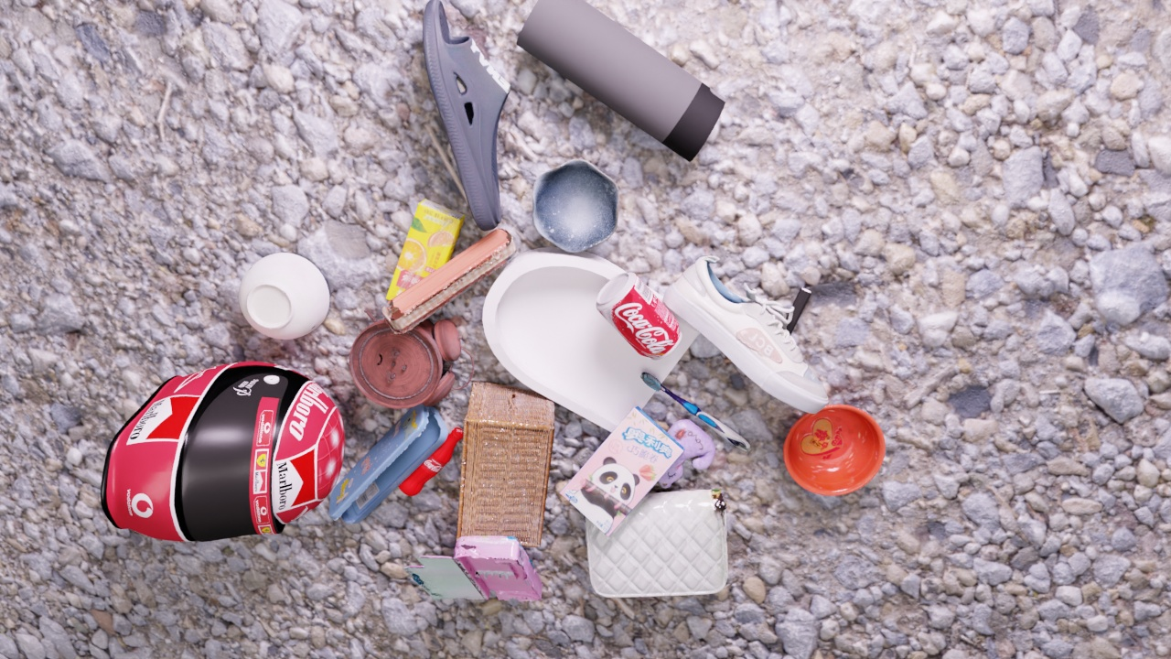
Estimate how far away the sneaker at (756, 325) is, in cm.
103.3
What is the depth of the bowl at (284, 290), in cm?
108.2
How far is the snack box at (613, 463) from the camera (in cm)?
110.4
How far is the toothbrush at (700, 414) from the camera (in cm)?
111.3
